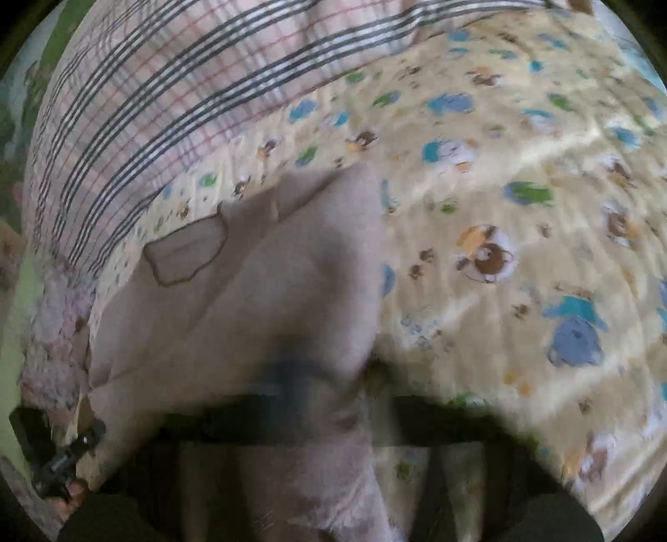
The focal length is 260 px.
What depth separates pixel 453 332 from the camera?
104mm

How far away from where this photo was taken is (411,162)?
0.481ft

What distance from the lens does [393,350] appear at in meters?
0.117

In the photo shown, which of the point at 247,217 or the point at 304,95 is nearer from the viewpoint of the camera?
the point at 247,217

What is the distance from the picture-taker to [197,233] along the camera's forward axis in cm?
25.4

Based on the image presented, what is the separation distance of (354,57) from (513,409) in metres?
0.335

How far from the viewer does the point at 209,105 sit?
25.4 centimetres

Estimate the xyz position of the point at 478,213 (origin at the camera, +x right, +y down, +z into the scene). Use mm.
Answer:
(77, -32, 115)

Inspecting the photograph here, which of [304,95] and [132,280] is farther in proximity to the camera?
[132,280]

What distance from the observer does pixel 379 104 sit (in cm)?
18.4

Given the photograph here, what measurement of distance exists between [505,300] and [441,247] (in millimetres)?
43

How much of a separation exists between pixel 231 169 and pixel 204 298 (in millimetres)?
156

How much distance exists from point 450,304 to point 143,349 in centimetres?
29.7

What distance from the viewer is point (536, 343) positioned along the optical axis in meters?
0.080

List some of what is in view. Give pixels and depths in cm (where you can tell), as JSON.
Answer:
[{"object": "sweater", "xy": [250, 300]}, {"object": "yellow cartoon sheet", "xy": [521, 209], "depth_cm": 10.3}]

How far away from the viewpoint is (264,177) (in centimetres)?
23.8

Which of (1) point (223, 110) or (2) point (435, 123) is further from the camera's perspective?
(1) point (223, 110)

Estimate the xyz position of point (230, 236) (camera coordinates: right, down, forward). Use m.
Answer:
(-0.090, -0.034, 0.219)
